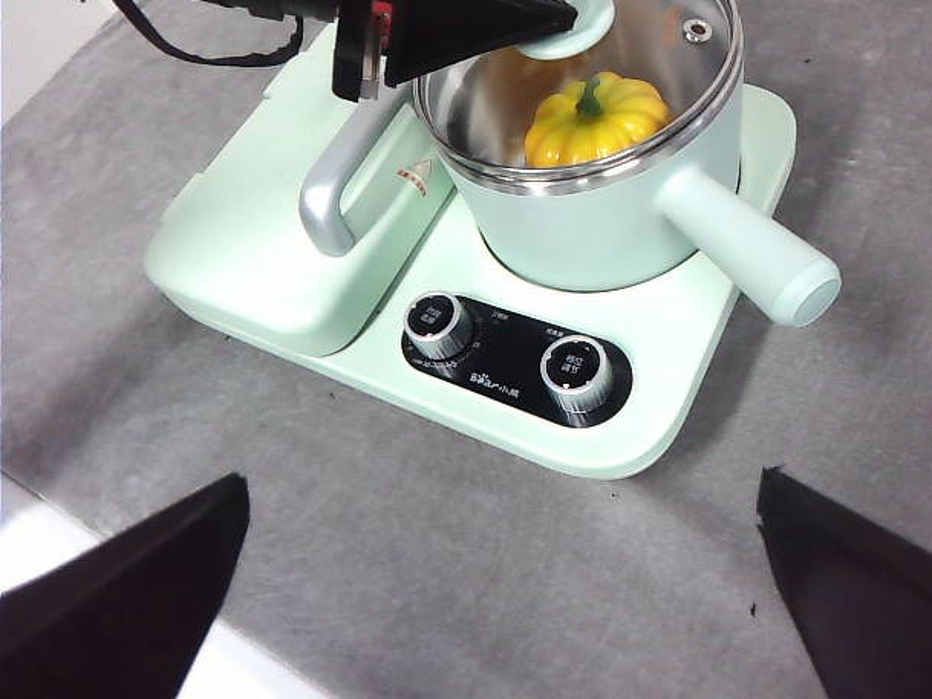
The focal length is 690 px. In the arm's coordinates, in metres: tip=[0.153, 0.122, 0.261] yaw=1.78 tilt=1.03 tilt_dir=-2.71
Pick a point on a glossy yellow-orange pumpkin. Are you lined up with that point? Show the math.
Glossy yellow-orange pumpkin: at (597, 118)
Going straight down, the gripper lands at: (686, 694)
Offset right in the image ≈ 0.007 m (measured in the arm's xy plane; from this camera angle, the point appears left of the landing spot)
Offset up in the image ≈ 0.251 m
Image right, in the arm's axes = (cos(yaw), sin(yaw)) = (cos(1.78), sin(1.78)) = (-0.208, 0.978)
Image up, in the arm's axes = (-sin(yaw), cos(yaw)) = (-0.978, -0.208)
Move = offset right × image right + offset up × image up = 0.007 × (-0.208, 0.978) + 0.251 × (-0.978, -0.208) = (-0.247, -0.045) m
New position = tip + move = (0.153, 0.122) + (-0.247, -0.045) = (-0.094, 0.077) m
Length of the move = √((-0.247)² + (-0.045)²) = 0.251 m
Lined up (within 0.02 m)? 0.251 ≥ 0.02, so no
